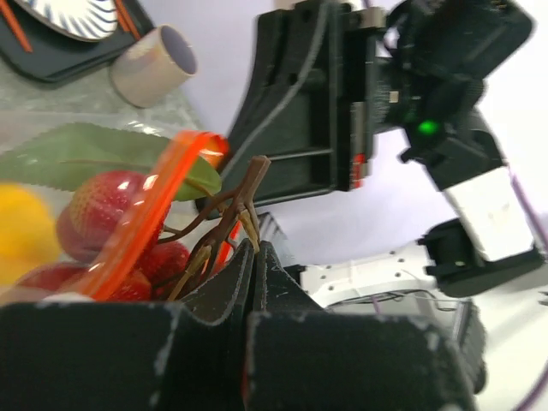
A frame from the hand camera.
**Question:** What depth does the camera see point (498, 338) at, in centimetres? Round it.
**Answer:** 99

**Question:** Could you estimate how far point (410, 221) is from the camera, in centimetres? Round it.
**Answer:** 79

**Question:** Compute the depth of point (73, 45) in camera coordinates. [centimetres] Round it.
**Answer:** 49

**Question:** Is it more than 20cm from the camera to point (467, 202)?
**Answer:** yes

